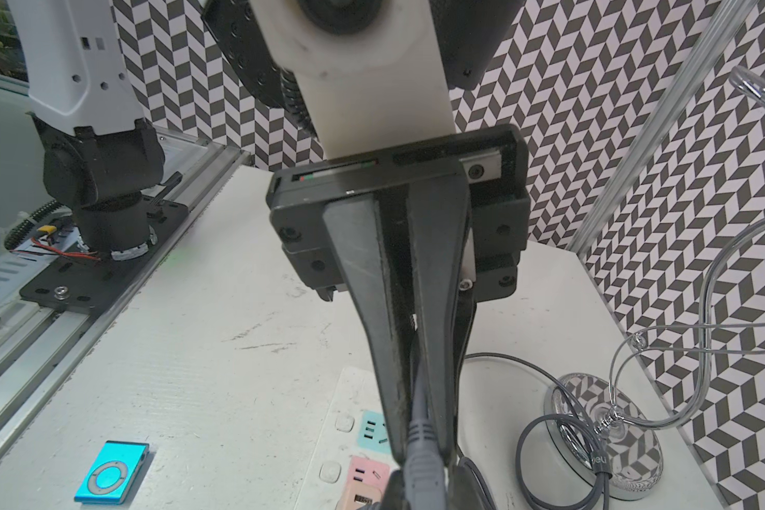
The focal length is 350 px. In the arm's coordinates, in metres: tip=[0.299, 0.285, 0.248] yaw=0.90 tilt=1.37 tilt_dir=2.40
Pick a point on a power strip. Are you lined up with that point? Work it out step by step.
Power strip: at (352, 433)
Spot straight below the gripper: (405, 482)
Error right in the image ≈ 0.024 m (measured parallel to the ground, though from here the point appears left of the landing spot)
Error up in the image ≈ 0.137 m
Image right, in the arm's axes = (cos(yaw), sin(yaw)) = (cos(0.90), sin(0.90)) = (0.622, 0.783)
Image up, in the arm's axes = (-sin(yaw), cos(yaw)) = (-0.783, 0.622)
Move = error right * image right + error up * image up = 0.024 * (0.622, 0.783) + 0.137 * (-0.783, 0.622) = (-0.092, 0.104) m
New position = tip + move = (0.299, 0.285) + (-0.092, 0.104) = (0.207, 0.389) m
Length of the move = sqrt((-0.092)^2 + 0.104^2) = 0.139 m
Lined up (within 0.02 m)? 0.139 >= 0.02, so no
